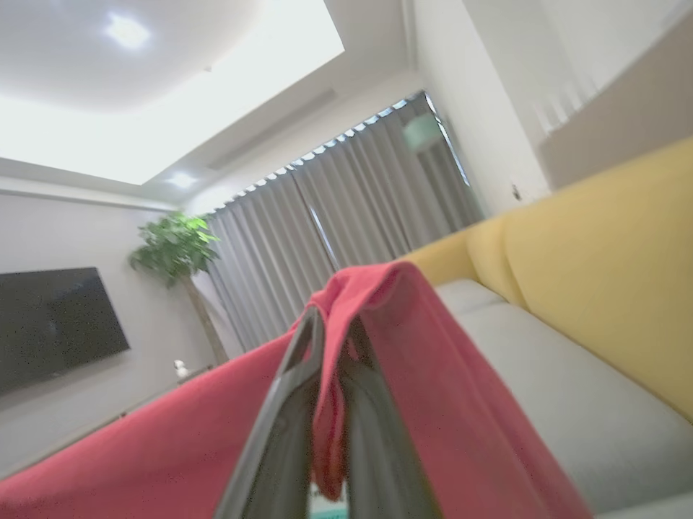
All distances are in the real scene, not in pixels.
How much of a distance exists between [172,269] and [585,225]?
3341mm

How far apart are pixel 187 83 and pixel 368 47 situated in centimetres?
149.5

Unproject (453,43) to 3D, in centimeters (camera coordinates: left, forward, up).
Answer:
(-59.2, 208.0, 119.5)

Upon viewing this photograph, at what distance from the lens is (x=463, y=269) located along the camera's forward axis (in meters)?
2.66

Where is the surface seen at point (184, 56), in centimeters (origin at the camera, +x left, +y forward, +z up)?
(104.2, 231.7, 130.7)

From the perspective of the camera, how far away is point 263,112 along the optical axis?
332.7 cm

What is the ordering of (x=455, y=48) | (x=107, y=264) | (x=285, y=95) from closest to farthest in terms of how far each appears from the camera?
(x=455, y=48) → (x=107, y=264) → (x=285, y=95)

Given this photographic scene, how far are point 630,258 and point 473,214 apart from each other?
310.4cm

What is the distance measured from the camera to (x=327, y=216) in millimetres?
3822

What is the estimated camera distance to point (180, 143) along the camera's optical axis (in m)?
3.12

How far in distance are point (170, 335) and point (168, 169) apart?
164.4 cm

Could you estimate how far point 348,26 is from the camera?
272.4 centimetres

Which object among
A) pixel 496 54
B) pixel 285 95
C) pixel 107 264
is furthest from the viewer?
pixel 285 95

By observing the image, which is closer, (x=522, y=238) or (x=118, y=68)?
(x=522, y=238)

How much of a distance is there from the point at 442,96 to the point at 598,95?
212.6 cm

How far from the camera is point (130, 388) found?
99.88 inches

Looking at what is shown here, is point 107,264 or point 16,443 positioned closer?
point 16,443

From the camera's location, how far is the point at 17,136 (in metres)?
2.29

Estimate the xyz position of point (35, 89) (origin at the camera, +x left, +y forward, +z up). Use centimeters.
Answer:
(186.9, 205.9, 102.8)

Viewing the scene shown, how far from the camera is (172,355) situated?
304.2 centimetres

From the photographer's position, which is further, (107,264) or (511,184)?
(107,264)

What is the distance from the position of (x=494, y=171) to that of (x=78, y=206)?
3.26 metres

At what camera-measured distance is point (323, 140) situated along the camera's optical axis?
379.4cm
